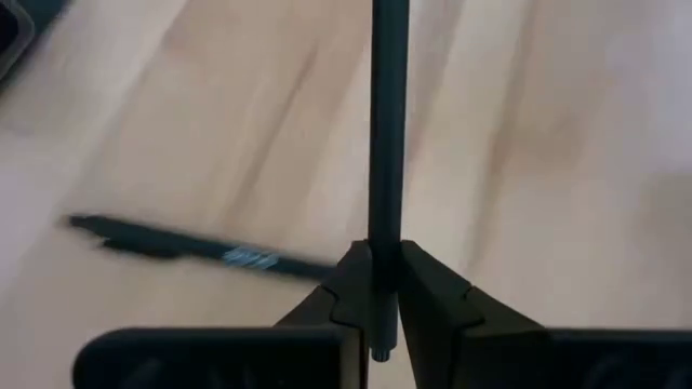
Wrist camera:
How distant is the black pen @ <386, 129> from the point at <504, 215>?

around 115 mm

Check whether the distance from the camera to the point at <112, 267> is below 300 mm. Answer yes or no.

yes

how far away is the black pen @ <386, 129> from the camera in this shot

around 97 mm

Which one is more distant from the lens: the point at <484, 56> or the point at <133, 79>?

the point at <484, 56>

For this image, determine the depth of the point at <504, 215>.

around 182 mm

Given the point at <396, 218> and the point at <44, 52>, return the one farther from the camera.

the point at <44, 52>

Determine the distance from the point at <396, 218> to the point at <133, 79>.

around 146 mm

